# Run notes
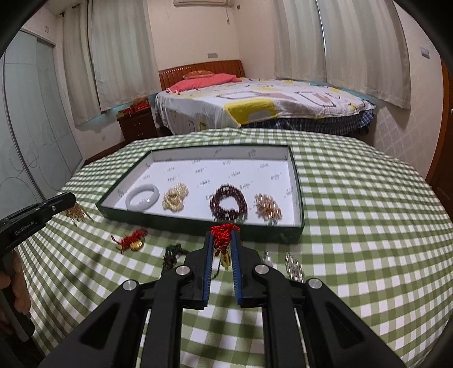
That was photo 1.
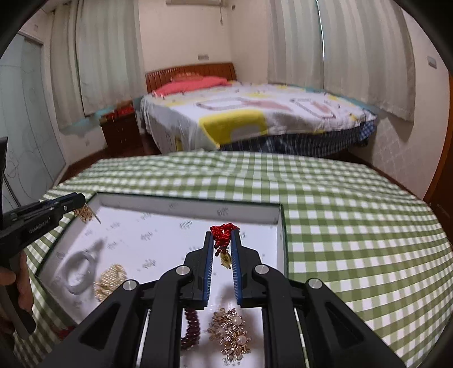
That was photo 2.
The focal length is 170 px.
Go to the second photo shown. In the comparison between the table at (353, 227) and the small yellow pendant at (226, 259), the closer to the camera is the small yellow pendant.
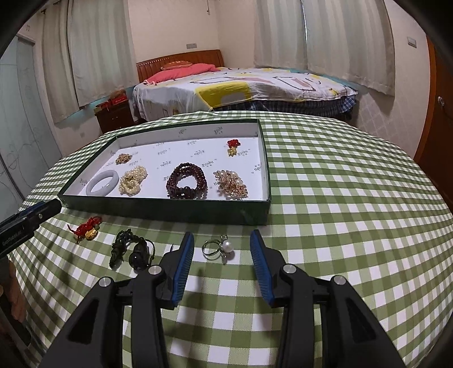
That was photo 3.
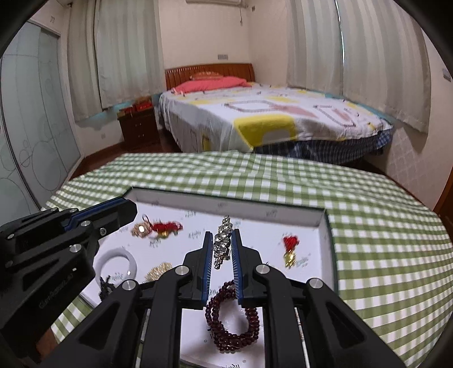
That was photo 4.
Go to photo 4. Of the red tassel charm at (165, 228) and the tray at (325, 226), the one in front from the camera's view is the tray.
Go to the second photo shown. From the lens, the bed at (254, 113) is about 19.7 in away.
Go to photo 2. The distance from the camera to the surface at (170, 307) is 2.0 in.
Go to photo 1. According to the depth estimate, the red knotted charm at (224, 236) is 4.9 in from the camera.
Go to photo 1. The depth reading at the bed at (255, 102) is 23.5 in.
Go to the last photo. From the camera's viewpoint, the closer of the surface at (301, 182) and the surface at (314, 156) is the surface at (301, 182).
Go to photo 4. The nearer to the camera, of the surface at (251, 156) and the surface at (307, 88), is the surface at (251, 156).
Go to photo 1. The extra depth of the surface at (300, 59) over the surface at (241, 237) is 44.0 in.
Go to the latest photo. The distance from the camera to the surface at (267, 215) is 9.6 in.
